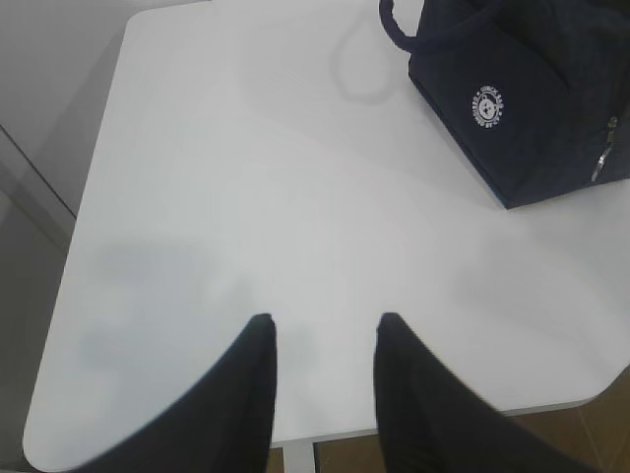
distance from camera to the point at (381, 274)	40.6 cm.
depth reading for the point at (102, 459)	6.4 cm.
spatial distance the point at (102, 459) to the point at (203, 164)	47.2 cm.
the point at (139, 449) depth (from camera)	6.6 cm.
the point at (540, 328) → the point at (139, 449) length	35.2 cm.
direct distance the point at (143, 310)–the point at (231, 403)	36.6 cm.
